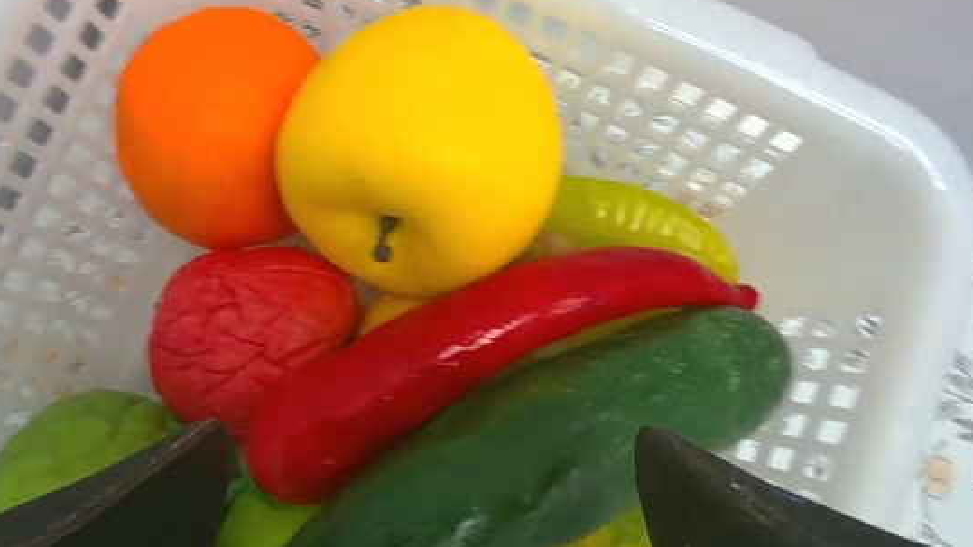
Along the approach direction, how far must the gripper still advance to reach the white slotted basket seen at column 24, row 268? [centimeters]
7.5 centimeters.

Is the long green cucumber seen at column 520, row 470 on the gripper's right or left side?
Right.

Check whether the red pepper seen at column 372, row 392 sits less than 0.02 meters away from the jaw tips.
No.

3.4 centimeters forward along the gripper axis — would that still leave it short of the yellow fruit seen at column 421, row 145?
Yes.

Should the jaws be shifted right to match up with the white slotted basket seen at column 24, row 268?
No.

